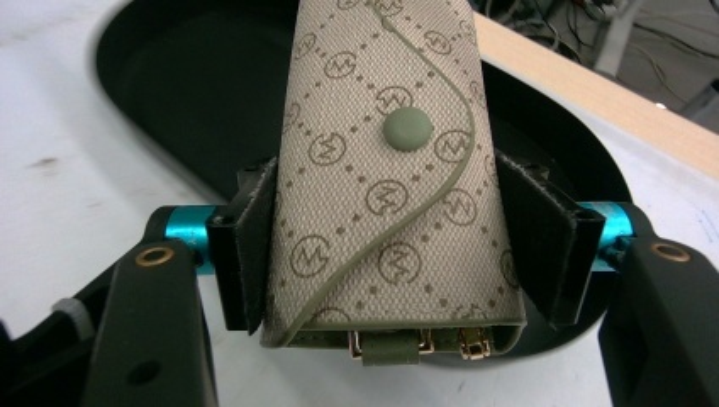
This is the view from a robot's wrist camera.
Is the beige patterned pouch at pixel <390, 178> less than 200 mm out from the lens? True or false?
True.
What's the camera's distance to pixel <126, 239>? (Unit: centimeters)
I'd say 17.0 cm.
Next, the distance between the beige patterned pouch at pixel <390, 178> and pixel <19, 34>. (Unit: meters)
Roughly 0.292 m in a straight line.
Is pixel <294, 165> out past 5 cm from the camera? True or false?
True.
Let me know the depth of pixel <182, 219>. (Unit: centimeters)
Roughly 8.2 cm.
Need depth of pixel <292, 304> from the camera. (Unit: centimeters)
Roughly 8.3 cm.
